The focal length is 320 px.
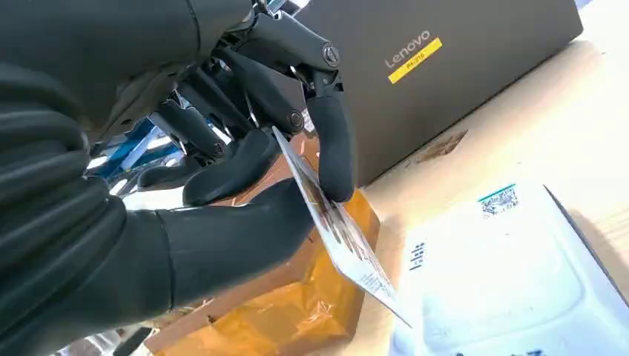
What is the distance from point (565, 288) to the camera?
0.351ft

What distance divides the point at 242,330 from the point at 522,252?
202mm

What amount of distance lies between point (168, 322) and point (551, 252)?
28.1cm

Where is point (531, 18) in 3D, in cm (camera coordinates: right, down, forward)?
(25.0, -19.1, 37.2)

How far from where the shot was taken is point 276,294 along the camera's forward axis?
0.218 m

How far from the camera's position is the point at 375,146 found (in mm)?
457

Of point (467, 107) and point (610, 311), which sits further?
point (467, 107)

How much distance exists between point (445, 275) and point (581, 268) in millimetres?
55

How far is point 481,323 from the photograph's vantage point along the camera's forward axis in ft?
0.385

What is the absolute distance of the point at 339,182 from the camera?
0.466 ft

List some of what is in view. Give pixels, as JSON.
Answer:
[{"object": "held card", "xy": [334, 223]}]

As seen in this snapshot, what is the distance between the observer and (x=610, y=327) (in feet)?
0.295

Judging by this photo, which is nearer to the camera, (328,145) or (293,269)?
(328,145)

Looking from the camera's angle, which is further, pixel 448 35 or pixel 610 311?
pixel 448 35

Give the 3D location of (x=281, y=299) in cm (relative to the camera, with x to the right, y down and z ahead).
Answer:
(-2.7, 8.2, 21.9)

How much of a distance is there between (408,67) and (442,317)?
337 millimetres

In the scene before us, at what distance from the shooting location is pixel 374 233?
32.0 centimetres

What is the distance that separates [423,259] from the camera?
0.176 metres
